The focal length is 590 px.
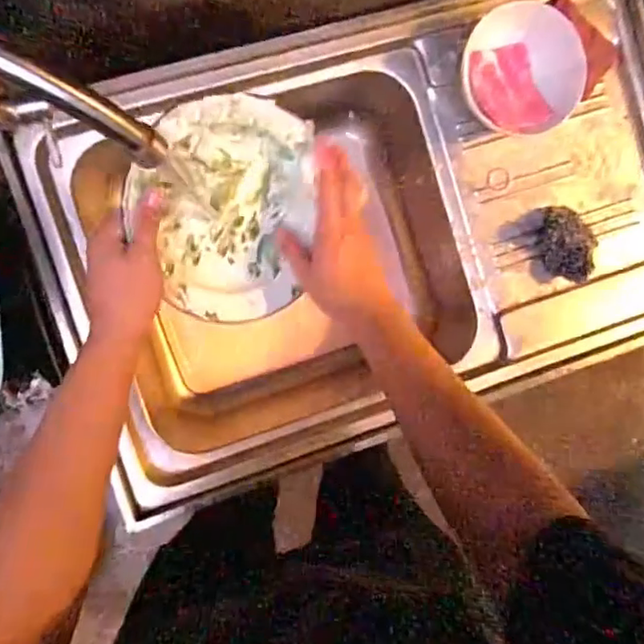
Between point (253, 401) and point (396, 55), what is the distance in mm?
493

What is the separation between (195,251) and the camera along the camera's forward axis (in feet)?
1.90

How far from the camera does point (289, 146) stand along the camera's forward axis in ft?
1.91

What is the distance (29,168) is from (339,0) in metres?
0.40

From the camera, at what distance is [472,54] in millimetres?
681

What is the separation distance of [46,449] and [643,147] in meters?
0.77

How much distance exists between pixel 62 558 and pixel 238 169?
37.7 centimetres

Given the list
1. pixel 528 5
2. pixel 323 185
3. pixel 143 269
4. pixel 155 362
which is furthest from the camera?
pixel 155 362

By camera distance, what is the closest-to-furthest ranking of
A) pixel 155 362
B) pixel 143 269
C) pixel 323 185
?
pixel 143 269 < pixel 323 185 < pixel 155 362

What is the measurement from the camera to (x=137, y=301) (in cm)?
50.2

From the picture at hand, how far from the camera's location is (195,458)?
2.309ft

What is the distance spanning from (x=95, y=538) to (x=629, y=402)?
69.42 inches

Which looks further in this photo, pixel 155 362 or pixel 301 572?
pixel 155 362

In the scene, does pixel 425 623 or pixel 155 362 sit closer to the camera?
pixel 425 623

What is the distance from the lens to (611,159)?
2.453ft

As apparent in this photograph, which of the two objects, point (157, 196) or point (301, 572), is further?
point (301, 572)

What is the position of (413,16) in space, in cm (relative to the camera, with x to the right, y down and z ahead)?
(11.1, -37.3, 70.1)

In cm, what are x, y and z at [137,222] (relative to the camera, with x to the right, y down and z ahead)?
(-16.1, -8.7, 51.1)

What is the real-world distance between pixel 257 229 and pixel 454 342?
1.515 feet

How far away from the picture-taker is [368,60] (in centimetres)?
69.5

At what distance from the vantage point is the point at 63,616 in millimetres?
396

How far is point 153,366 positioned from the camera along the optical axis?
81.5 centimetres

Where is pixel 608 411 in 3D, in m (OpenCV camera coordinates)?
(0.887, 0.274, 1.841)
